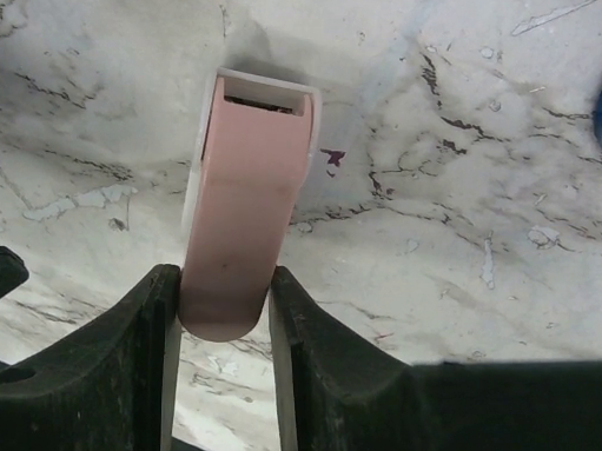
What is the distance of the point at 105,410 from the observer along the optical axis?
0.068 meters

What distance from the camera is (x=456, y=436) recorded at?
0.108ft

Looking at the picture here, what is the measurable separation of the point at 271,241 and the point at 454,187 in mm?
56

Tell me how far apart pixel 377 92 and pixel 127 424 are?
0.311 ft

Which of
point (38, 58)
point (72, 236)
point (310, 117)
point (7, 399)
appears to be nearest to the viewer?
point (7, 399)

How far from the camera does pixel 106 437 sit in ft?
0.228

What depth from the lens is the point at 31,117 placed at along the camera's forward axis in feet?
0.503

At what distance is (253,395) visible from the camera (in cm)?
23.5

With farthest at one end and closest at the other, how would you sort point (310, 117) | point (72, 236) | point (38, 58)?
point (72, 236), point (38, 58), point (310, 117)

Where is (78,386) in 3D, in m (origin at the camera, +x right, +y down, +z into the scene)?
(-0.027, 0.020, 0.061)

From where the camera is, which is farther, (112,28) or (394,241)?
(394,241)

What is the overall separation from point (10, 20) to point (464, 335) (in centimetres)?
17.4

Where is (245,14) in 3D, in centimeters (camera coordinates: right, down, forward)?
(-1.4, -5.1, 12.2)

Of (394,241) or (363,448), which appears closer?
(363,448)

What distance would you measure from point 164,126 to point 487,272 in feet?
0.351

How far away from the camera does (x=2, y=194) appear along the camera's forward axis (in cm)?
17.9

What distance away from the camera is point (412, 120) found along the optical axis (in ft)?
0.438

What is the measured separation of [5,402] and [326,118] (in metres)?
0.110

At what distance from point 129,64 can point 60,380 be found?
9.8 centimetres

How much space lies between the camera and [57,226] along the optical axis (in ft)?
0.608

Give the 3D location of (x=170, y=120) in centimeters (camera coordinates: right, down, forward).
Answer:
(-3.8, -3.1, 14.6)

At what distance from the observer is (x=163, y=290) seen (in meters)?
0.117

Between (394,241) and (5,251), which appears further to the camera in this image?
(394,241)
